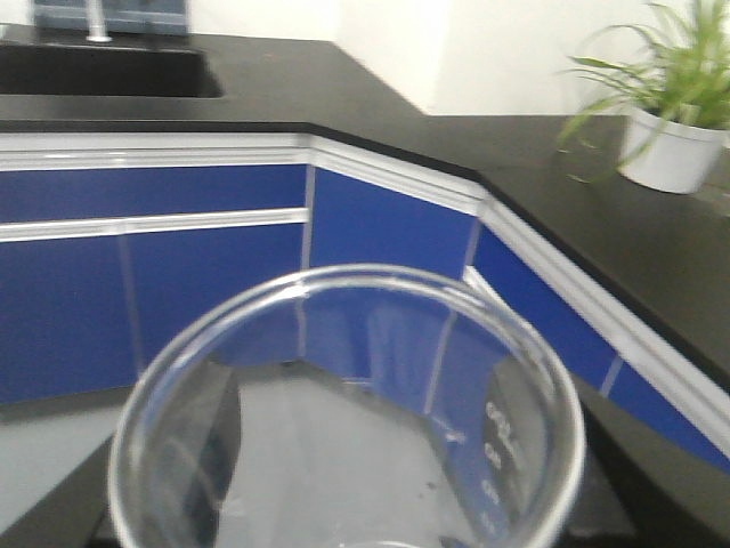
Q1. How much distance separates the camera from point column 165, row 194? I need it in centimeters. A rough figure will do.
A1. 116

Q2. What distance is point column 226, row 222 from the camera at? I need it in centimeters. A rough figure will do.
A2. 125

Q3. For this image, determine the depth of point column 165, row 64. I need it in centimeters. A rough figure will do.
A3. 149

